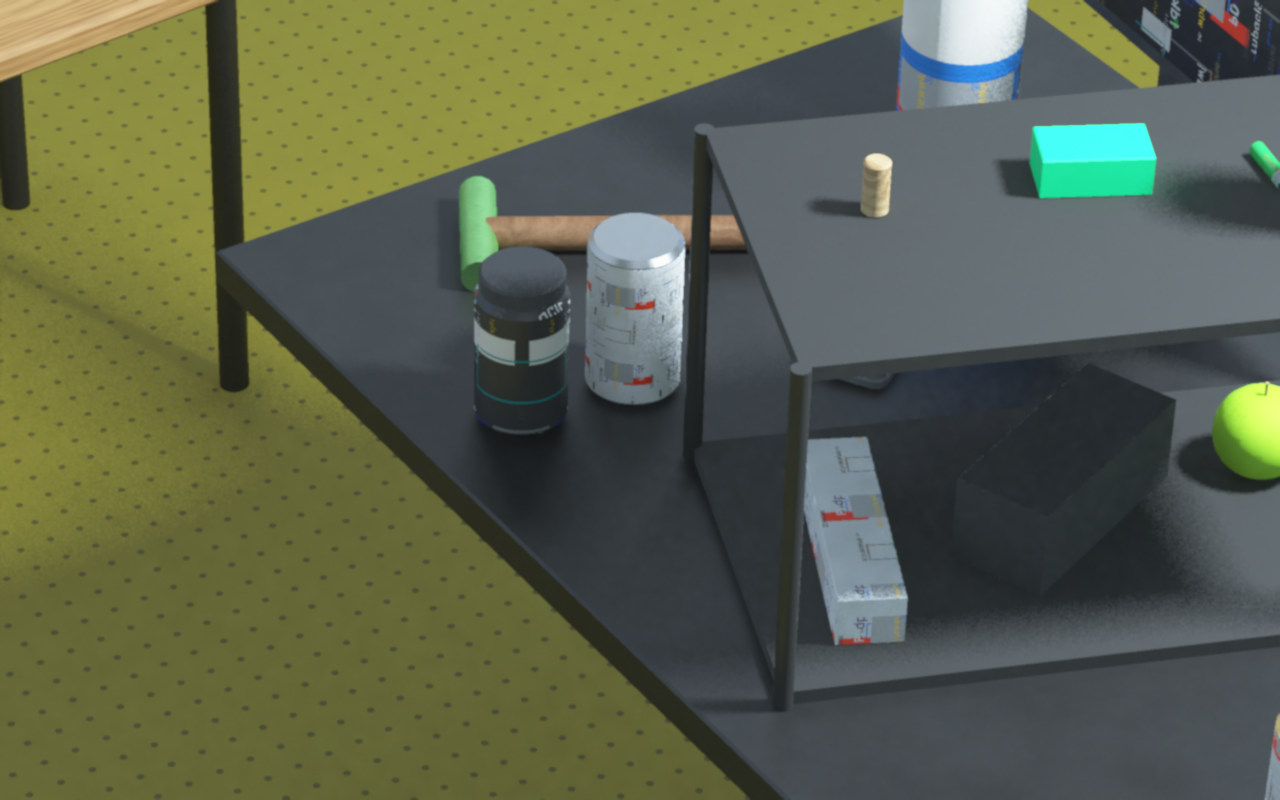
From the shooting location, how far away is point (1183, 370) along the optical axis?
10.425ft

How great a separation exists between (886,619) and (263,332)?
4.996 feet

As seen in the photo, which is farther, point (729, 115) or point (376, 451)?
point (376, 451)

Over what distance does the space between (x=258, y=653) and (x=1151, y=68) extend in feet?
4.310

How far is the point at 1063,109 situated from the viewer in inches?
116.41

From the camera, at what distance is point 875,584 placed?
2.898m

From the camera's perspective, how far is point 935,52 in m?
3.206

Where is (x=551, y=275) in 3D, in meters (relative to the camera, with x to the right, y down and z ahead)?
(-0.060, -0.084, 3.042)

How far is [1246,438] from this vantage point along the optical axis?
119.02 inches

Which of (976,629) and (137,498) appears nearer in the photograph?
(976,629)

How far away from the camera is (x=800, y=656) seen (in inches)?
114.03

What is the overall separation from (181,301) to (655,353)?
4.374ft

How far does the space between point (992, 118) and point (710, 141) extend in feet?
0.615

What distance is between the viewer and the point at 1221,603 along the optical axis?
2.950 m

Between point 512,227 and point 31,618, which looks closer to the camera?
point 512,227

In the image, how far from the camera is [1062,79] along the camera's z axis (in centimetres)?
348.3

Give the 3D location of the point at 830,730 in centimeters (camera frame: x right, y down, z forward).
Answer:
(12.0, 20.9, 285.5)

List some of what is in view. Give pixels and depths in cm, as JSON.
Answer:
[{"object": "jar", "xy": [521, 341], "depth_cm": 304.2}, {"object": "cylinder", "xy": [876, 185], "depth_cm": 283.4}]
